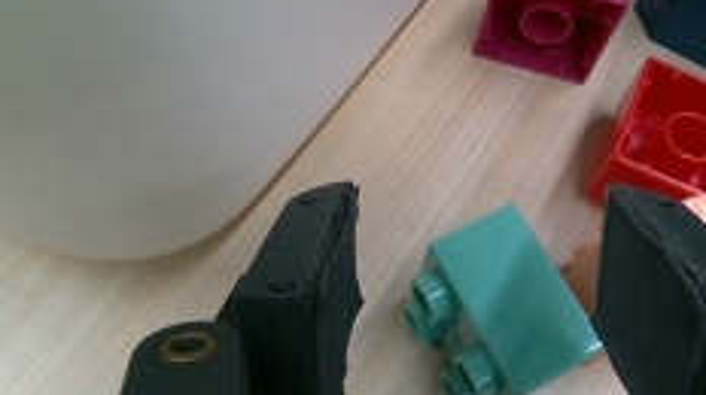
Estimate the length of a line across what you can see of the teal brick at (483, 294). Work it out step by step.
Actual size ≈ 3.1 cm
Endpoints: (449, 235), (537, 388)
Size in the image = √((537 − 449)² + (388 − 235)²) = 177 px
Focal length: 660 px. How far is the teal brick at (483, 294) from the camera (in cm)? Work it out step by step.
Distance from the camera = focal length × actual size ÷ size in the image = 660 × 3.1 ÷ 177 = 11.6 cm
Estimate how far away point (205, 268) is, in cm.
14.6
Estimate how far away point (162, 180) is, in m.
0.111
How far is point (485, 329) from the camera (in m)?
0.114
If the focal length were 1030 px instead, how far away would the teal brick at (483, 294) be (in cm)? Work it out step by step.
Distance from the camera = focal length × actual size ÷ size in the image = 1030 × 3.1 ÷ 177 = 18.0 cm
